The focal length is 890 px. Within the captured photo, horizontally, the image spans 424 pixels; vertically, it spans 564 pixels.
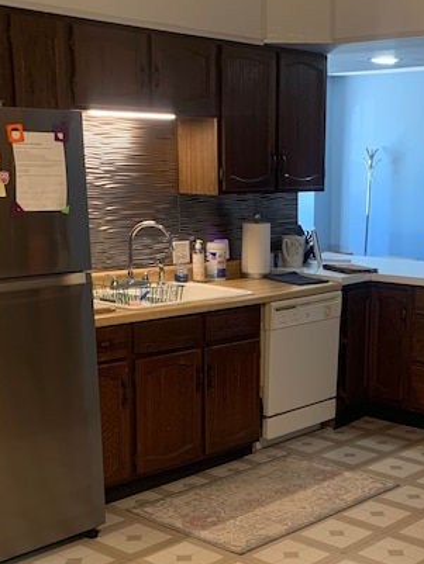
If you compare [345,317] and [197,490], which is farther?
[345,317]

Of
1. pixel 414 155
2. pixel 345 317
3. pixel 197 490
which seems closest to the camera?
pixel 197 490

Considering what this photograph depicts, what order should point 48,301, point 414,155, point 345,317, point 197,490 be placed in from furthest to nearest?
point 414,155 > point 345,317 > point 197,490 > point 48,301

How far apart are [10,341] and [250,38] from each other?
2.30 meters

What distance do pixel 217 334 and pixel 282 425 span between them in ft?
2.38

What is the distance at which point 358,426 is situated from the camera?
202 inches

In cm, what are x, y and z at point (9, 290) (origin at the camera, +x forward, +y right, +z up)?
(326, -71, -4)

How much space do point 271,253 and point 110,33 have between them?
1624mm

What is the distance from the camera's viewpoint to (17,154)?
128 inches

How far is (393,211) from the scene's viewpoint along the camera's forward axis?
8.69m

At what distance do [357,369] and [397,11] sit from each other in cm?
193

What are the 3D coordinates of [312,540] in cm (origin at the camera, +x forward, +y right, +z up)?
(352, 40, -105)

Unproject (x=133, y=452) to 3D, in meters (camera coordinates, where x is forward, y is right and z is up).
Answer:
(3.99, -0.35, -0.76)

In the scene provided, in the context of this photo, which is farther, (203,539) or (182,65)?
(182,65)

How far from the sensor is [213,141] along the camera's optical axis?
4.71m

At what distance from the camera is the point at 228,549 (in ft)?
11.3

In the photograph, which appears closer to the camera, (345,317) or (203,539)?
(203,539)

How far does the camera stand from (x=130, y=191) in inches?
184

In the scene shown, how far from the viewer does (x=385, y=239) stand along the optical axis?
8779 mm

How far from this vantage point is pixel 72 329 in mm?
3473

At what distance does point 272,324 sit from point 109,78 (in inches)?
54.9

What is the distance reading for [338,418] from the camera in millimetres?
5084

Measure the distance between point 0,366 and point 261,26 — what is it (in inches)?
97.8
